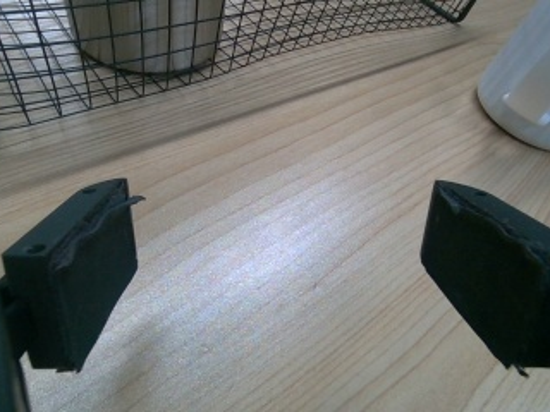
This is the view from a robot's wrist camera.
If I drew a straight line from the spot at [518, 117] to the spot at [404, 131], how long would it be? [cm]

6.9 cm

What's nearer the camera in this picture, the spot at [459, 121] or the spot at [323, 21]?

The spot at [459, 121]

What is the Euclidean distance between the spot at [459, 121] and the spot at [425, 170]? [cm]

6.2 cm

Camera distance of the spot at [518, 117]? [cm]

22.9 cm

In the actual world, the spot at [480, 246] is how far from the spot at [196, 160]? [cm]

12.8 cm

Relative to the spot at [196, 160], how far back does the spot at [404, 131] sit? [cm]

4.8 cm

